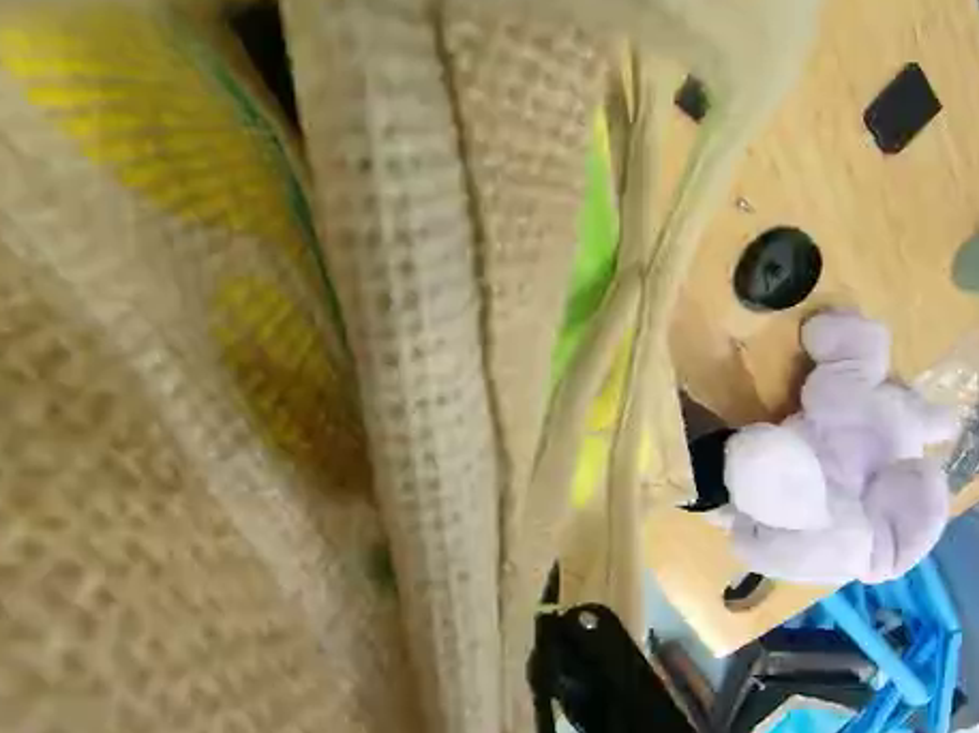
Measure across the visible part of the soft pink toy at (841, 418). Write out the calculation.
Physical size ≈ 28.4 cm
Edge pixels: (829, 581), (850, 314)
Size in the image = √((850 - 829)² + (581 - 314)²) = 268 px
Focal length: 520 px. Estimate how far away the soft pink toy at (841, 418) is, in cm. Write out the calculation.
Depth = focal length · physical size / size in the image = 520 · 28.4 / 268 = 55.1 cm
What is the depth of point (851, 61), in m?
0.478
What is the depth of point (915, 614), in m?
1.640
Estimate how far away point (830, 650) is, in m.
1.314
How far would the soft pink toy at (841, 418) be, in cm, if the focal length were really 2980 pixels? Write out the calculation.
Depth = focal length · physical size / size in the image = 2980 · 28.4 / 268 = 315.8 cm
